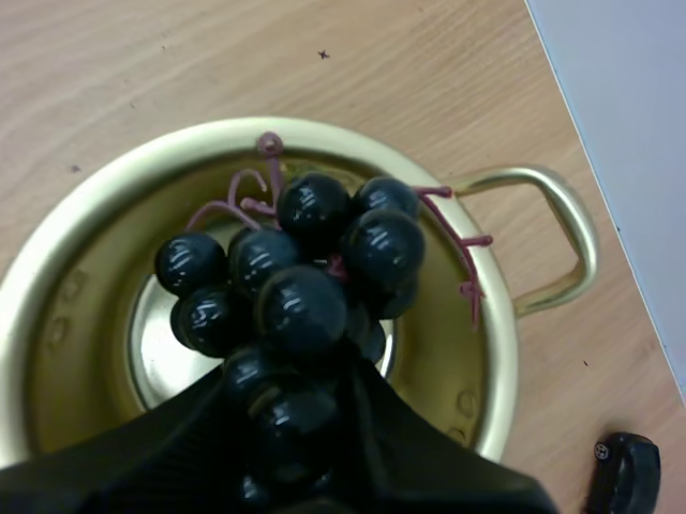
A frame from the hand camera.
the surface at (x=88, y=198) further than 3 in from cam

yes

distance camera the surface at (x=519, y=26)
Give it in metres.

The depth is 0.223 m.

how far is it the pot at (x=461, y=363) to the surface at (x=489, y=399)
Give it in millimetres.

approx 17 mm

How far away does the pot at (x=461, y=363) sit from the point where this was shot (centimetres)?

About 15.9 cm from the camera.

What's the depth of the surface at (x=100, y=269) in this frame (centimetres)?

Maybe 13.2 cm.

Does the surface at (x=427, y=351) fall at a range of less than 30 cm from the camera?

yes

